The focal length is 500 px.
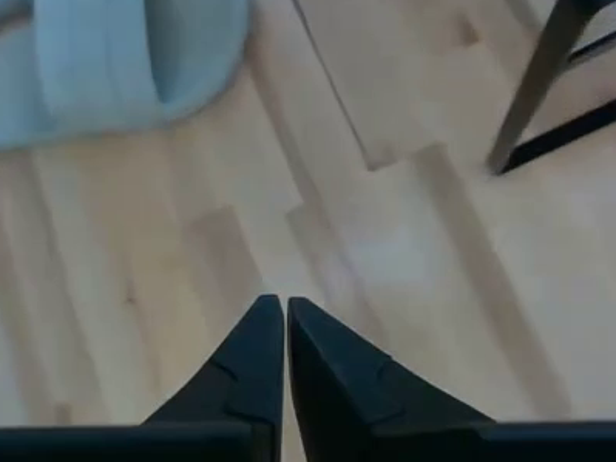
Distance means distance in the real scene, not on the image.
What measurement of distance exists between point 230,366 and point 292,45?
0.961ft

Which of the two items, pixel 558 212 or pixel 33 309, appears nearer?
pixel 558 212

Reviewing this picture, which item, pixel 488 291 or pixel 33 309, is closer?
pixel 488 291

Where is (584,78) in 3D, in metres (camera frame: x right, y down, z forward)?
(0.148, -0.083, 0.289)

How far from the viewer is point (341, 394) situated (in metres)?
0.071

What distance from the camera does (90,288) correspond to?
1.126 feet

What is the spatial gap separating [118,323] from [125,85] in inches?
6.29

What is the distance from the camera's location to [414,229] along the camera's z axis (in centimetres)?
30.1

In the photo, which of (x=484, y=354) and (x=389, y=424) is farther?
(x=484, y=354)

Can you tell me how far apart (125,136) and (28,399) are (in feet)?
0.676

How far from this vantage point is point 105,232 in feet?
1.130

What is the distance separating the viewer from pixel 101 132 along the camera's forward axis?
1.068ft

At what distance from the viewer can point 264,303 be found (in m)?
0.100

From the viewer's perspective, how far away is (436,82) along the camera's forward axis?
12.06 inches

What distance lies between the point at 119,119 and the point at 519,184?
0.241m

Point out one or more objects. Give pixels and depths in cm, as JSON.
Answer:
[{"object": "shelf leg", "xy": [544, 51], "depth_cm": 14.9}, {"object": "grey slides", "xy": [73, 48], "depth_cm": 28.4}]

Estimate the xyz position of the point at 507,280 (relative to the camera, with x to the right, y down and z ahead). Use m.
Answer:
(0.108, 0.027, 0.288)

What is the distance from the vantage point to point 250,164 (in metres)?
0.326
